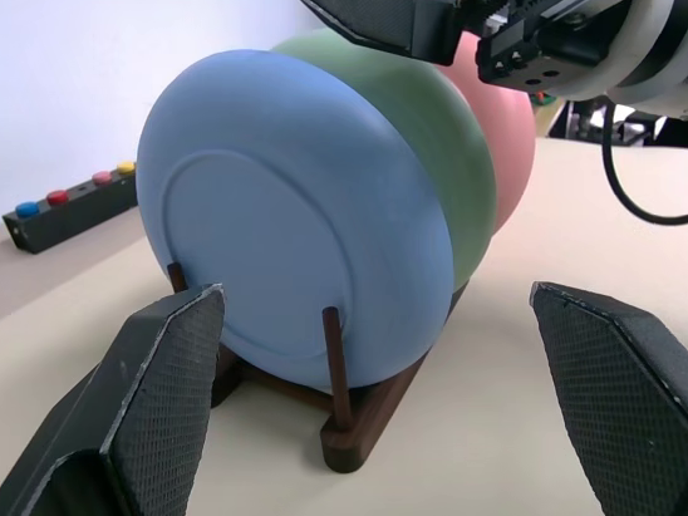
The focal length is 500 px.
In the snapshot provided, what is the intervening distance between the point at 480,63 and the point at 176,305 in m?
0.174

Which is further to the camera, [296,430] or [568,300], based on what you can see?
[296,430]

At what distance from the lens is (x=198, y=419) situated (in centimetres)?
8.4

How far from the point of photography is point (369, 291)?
0.210 m

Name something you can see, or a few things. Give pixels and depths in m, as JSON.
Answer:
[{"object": "rack peg", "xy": [333, 350], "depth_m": 0.227}, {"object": "green plate", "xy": [441, 143], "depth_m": 0.226}, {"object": "blue plate", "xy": [296, 255], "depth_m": 0.217}]

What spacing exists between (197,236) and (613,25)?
200 millimetres

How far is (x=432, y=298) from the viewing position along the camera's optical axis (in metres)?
0.218

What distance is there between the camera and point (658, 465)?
64 mm

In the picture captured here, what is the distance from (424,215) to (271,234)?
0.218 ft

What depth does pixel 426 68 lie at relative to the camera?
22.8cm

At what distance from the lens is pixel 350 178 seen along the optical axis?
7.53 inches

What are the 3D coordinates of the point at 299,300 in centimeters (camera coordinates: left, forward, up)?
(2.1, 23.2, -2.0)

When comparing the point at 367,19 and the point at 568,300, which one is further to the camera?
the point at 367,19

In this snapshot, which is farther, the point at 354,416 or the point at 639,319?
the point at 354,416

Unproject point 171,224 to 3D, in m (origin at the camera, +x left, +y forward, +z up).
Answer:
(0.087, 0.248, 0.017)

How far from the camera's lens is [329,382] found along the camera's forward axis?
0.264 m

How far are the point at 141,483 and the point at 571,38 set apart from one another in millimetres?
200

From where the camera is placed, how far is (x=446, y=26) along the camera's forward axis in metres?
0.217
